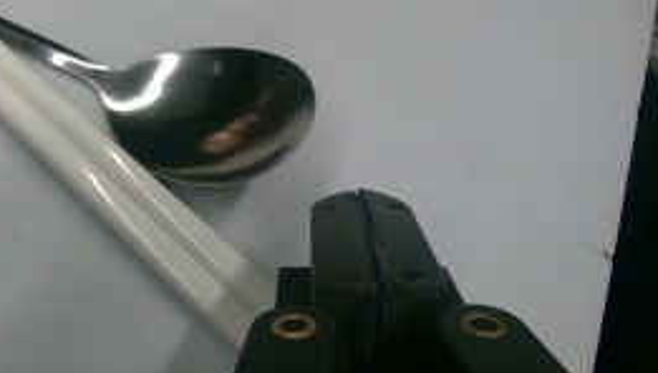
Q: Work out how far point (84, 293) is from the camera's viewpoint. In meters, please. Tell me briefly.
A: Point (84, 293) appears at a camera distance of 0.108 m.
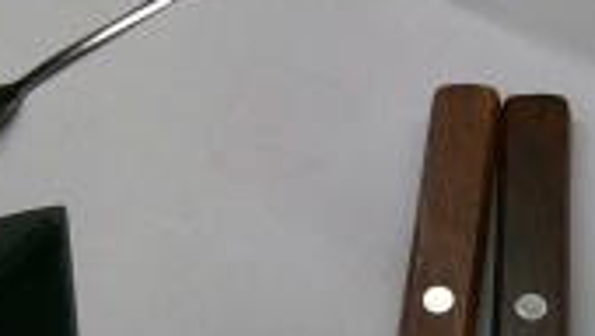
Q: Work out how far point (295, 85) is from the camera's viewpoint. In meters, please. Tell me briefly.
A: Point (295, 85) appears at a camera distance of 0.208 m.
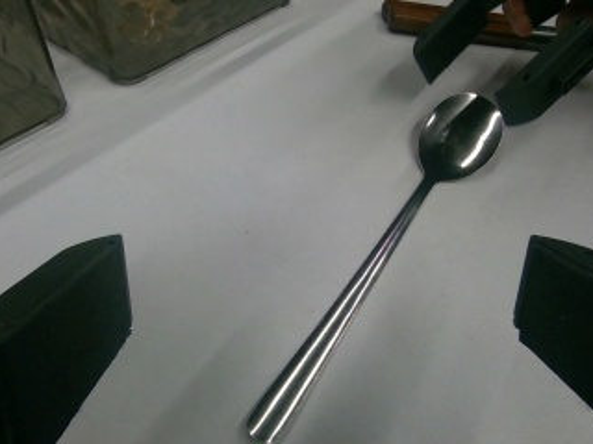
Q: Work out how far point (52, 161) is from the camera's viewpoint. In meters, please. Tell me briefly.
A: Point (52, 161) appears at a camera distance of 0.168 m.
